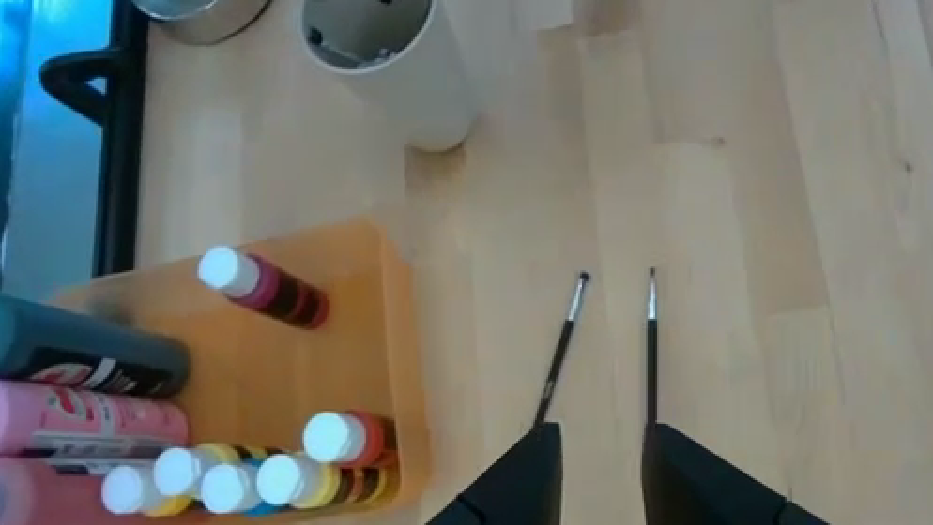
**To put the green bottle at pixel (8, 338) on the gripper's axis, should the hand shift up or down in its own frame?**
down

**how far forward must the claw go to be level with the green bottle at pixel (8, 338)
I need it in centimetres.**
about 21.9 cm

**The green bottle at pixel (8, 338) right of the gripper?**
no

